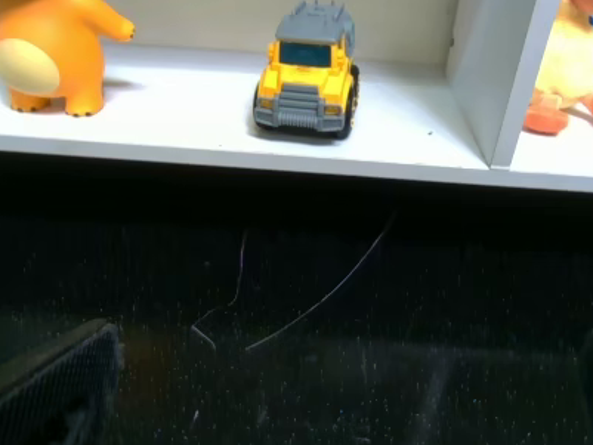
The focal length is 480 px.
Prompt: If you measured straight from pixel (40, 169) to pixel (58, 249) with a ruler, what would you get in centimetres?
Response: 12.7 cm

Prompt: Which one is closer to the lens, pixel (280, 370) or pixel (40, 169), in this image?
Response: pixel (280, 370)

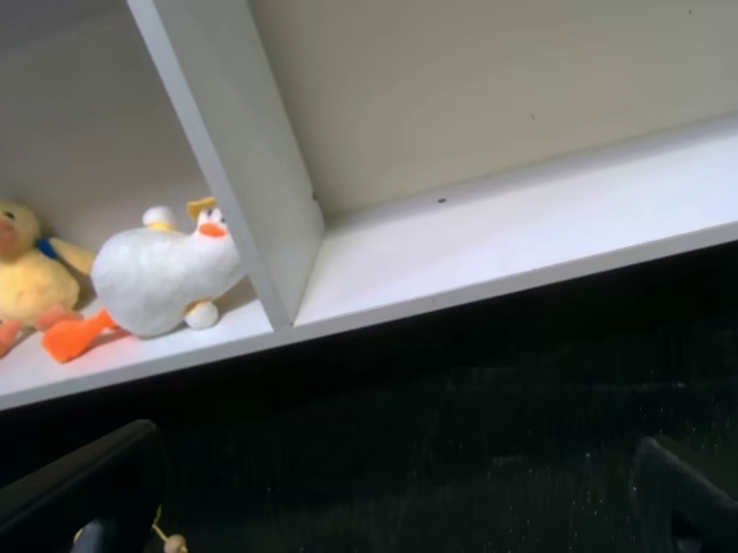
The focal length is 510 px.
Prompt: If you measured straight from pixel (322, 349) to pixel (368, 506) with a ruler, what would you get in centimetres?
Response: 18.1 cm

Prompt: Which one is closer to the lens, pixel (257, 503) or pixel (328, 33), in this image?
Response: pixel (257, 503)

